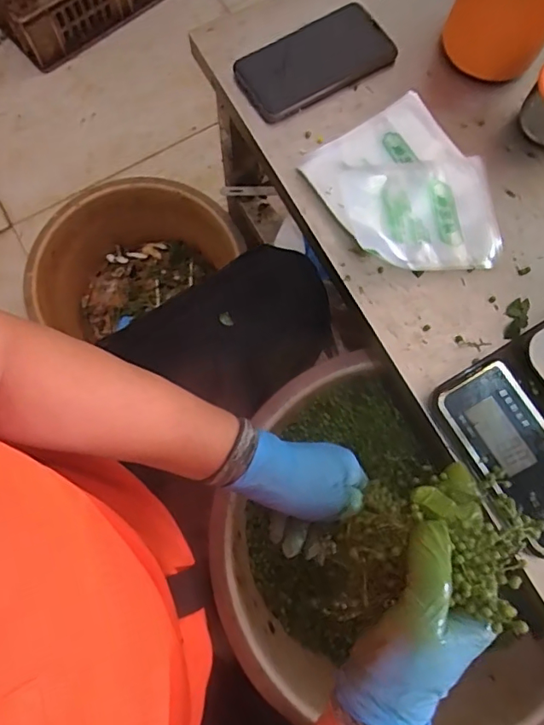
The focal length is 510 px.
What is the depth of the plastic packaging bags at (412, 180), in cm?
46.8
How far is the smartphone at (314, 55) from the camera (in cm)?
51.0
